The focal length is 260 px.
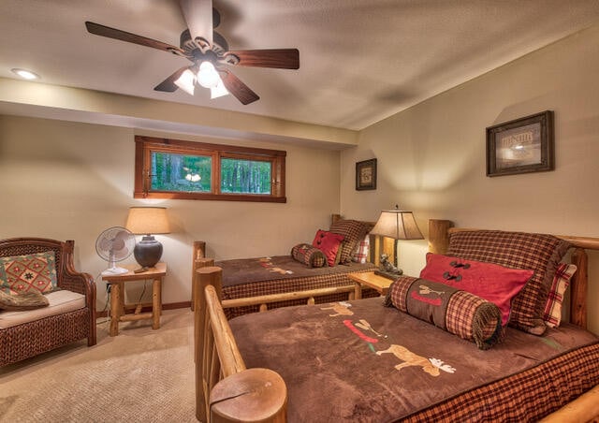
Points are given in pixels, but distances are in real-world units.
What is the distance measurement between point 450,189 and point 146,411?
113 inches

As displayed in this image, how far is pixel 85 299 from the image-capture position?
7.85 ft

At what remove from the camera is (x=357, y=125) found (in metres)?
3.53

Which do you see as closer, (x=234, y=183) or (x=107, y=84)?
(x=107, y=84)

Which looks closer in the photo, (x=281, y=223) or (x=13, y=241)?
(x=13, y=241)

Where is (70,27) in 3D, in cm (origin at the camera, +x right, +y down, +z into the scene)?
(-145, -117, 165)

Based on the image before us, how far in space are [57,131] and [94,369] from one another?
2504 millimetres

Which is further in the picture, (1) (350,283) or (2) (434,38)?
(1) (350,283)

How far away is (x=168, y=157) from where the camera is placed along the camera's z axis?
3350mm

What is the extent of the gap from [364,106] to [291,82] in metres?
0.95

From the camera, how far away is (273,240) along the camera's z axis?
3.82m

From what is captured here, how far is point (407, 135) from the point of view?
9.41ft

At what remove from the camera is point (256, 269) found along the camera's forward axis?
2625mm

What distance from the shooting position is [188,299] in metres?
3.39

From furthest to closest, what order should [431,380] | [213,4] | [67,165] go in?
[67,165] → [213,4] → [431,380]

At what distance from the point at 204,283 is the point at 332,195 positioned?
3000mm

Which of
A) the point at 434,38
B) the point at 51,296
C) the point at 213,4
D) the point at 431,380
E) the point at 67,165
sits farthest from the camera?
the point at 67,165

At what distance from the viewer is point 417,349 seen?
119cm

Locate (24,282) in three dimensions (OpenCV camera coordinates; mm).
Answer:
(-2509, 645, 2375)

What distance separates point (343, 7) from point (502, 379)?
1.94 meters

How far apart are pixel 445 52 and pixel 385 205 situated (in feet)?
5.60

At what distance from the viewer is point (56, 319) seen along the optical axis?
218cm

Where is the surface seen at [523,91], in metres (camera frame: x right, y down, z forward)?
(1.61, -0.86, 1.87)
